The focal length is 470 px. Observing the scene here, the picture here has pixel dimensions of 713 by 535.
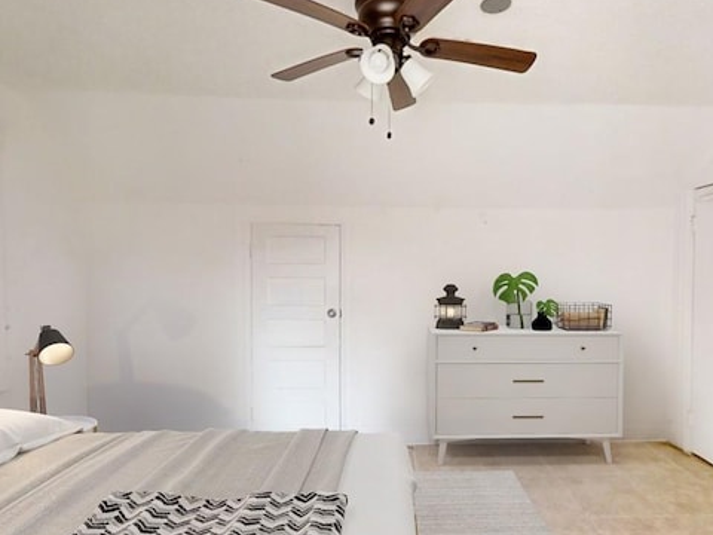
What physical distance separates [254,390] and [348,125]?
2109mm

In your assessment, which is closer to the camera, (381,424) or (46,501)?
(46,501)

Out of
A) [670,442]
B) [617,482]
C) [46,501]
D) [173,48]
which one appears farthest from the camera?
[670,442]

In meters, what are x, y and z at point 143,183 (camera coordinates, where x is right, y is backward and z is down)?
(-1.53, -3.50, -0.61)

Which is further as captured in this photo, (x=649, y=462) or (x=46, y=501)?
(x=649, y=462)

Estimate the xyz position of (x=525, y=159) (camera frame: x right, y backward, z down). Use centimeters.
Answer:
(118, -325, -75)

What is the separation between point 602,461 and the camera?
3.20 meters

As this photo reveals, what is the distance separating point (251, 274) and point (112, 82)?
1554mm

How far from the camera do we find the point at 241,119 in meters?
3.06

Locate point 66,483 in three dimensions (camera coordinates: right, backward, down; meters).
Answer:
(-0.95, -1.59, 0.71)

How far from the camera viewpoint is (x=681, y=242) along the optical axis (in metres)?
3.41

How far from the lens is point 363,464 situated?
174 centimetres

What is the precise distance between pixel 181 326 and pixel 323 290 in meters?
1.12

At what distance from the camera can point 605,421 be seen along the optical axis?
10.3 ft

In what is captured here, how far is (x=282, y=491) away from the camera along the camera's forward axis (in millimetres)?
1536

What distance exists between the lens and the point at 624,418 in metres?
3.58

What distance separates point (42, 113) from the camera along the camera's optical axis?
306 centimetres

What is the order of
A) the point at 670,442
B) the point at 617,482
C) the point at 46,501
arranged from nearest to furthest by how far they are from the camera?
the point at 46,501 < the point at 617,482 < the point at 670,442

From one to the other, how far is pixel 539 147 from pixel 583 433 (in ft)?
6.49

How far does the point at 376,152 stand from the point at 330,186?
0.45 meters

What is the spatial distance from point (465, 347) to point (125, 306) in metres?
2.57

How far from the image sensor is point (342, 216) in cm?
365

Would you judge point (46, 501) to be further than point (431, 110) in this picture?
No
